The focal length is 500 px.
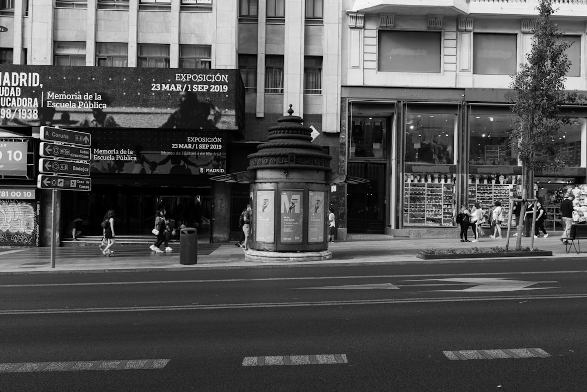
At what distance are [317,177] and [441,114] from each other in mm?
11081

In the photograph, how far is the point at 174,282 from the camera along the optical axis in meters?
11.5

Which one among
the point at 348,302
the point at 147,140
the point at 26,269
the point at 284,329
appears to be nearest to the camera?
the point at 284,329

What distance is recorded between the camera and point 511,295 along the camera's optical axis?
8.87 metres

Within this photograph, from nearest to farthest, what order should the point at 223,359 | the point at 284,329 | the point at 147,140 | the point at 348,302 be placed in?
the point at 223,359, the point at 284,329, the point at 348,302, the point at 147,140

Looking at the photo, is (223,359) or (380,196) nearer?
(223,359)

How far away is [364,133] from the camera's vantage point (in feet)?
82.3

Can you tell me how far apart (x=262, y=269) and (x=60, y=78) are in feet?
45.6

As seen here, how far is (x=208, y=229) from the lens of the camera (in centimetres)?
2636

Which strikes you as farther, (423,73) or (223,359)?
(423,73)

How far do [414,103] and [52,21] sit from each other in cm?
1731

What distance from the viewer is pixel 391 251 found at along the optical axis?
17922 mm

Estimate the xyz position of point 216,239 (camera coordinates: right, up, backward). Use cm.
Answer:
(-361, -201, -2338)

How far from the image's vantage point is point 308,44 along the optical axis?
78.9 ft

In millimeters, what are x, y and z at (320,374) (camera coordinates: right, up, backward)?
(269, -1742, -4910)

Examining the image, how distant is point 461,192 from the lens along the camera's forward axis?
2370 centimetres

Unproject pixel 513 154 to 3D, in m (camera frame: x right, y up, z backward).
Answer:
(10.58, 2.00, -24.08)

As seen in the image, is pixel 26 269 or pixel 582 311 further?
pixel 26 269

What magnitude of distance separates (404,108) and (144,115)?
471 inches

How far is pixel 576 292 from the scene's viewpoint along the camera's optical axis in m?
9.17

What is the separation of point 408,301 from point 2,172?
2022 cm

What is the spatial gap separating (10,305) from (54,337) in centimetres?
303

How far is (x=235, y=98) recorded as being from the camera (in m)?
21.6
